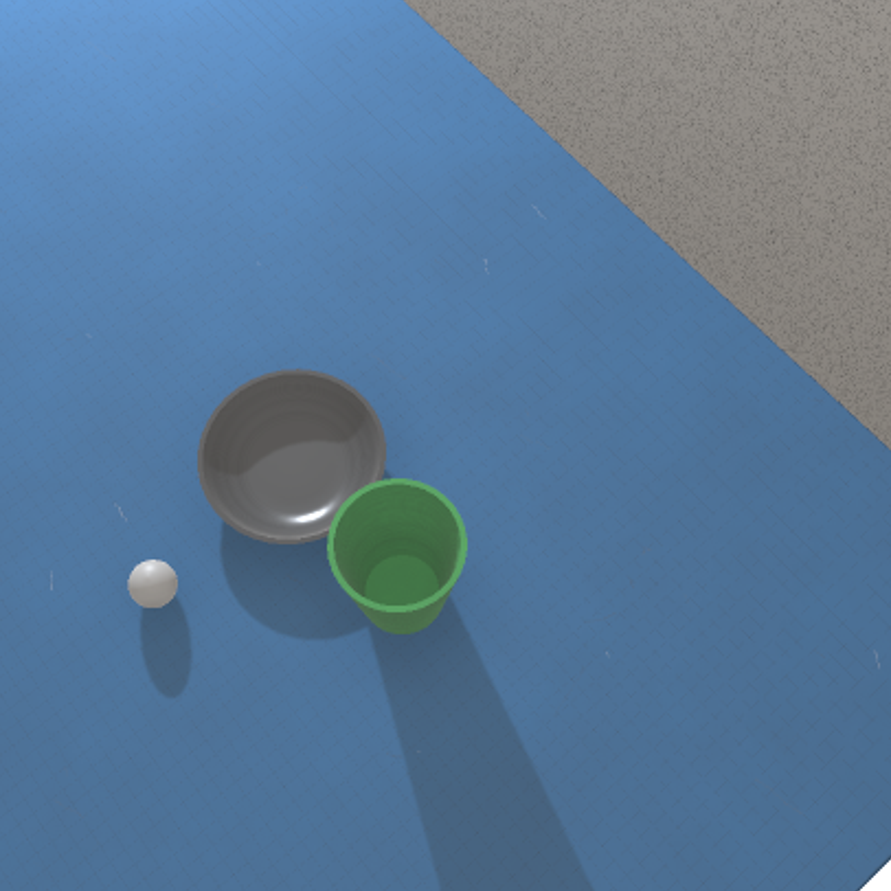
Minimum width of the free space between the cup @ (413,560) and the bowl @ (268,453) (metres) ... 0.018 m
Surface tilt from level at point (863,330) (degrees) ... 90°
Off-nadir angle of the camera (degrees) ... 23°
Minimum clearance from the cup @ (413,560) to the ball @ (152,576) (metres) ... 0.097 m
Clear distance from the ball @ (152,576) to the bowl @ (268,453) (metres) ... 0.038 m
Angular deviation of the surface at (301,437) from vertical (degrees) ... 90°
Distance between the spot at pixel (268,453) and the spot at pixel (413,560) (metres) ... 0.107 m
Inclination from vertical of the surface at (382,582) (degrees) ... 89°
